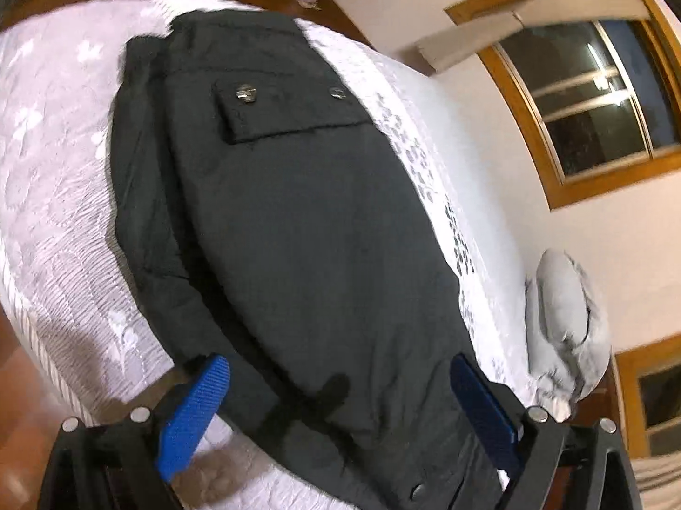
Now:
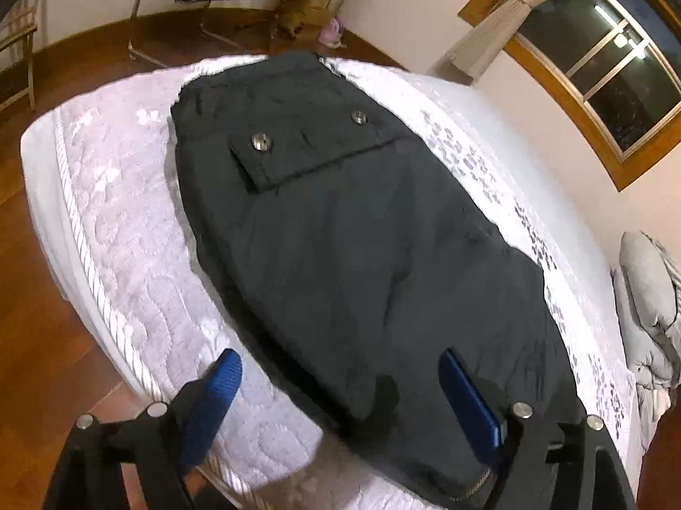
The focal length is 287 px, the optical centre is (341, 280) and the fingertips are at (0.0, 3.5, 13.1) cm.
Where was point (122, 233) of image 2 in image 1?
[32, 196]
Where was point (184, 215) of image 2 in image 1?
[103, 177]
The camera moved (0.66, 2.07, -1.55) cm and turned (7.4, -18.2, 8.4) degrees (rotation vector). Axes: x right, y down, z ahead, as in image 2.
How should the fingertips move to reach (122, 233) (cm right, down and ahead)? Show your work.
Same point in image 1: (32, 196)
Lens distortion: too large to triangulate
Depth by eye ≈ 14.1 cm
Right of the camera ≈ -13.8 cm
Down from the camera ≈ -2.9 cm
Offset = (right, down, depth) − fingertips = (-13.8, -2.9, 14.1) − (0.0, 3.5, 13.1) = (-13.8, -6.4, 1.0) cm
If I closed now, would that point be between the fingertips? no
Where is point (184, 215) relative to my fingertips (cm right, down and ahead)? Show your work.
Same point in image 1: (103, 177)
Lens distortion: too large to triangulate
Depth by eye ≈ 16.1 cm
Right of the camera ≈ -10.0 cm
Down from the camera ≈ -4.1 cm
Offset = (right, down, depth) − fingertips = (-10.0, -4.1, 16.1) − (0.0, 3.5, 13.1) = (-10.0, -7.6, 3.0) cm
If I closed now, would that point be between the fingertips? no
